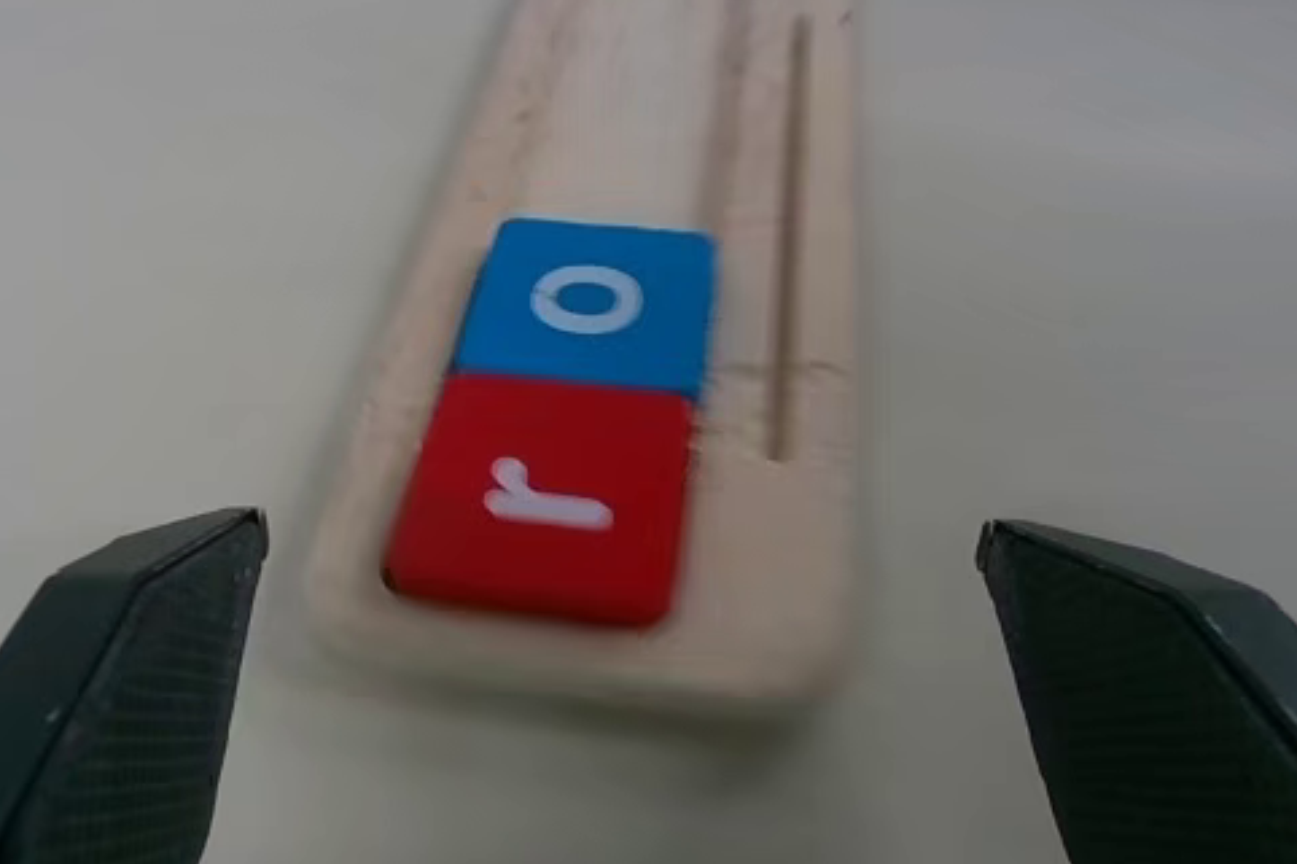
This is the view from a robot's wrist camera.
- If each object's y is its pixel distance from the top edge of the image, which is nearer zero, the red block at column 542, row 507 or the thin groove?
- The thin groove.
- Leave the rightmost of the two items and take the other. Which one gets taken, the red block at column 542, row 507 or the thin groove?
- The red block.
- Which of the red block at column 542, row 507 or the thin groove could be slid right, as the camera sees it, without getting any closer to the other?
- The thin groove.
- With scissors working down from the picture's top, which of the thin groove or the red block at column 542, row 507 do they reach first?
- The thin groove.
